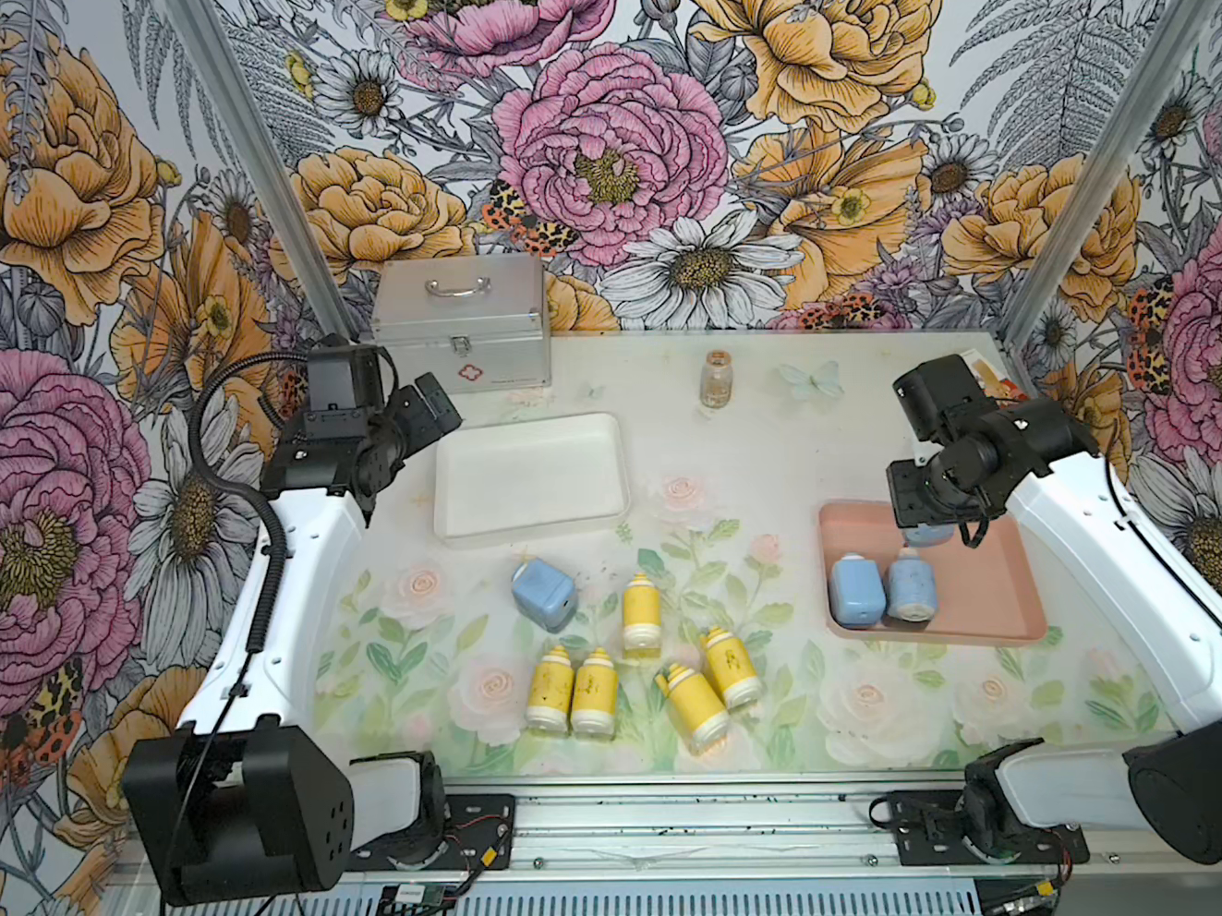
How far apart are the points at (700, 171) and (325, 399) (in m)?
0.652
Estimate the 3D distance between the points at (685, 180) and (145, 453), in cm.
77.5
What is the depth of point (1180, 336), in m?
0.887
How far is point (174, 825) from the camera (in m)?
0.393
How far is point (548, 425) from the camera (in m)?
1.093
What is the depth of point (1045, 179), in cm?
105.0
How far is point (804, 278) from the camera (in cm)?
118.7
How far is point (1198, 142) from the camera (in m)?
0.857
